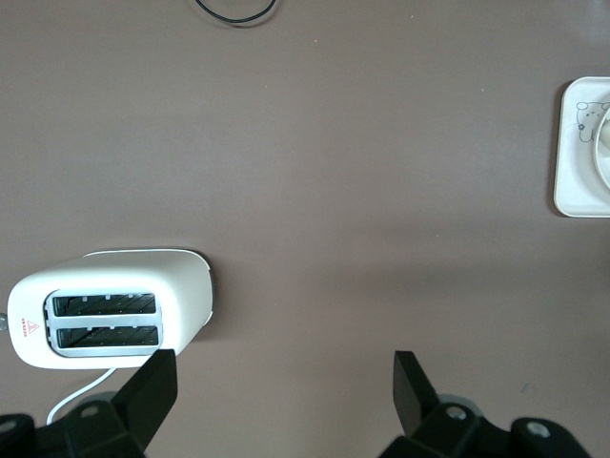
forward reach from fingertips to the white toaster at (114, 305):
31 cm
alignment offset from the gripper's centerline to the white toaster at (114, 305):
24 cm left; 6 cm down
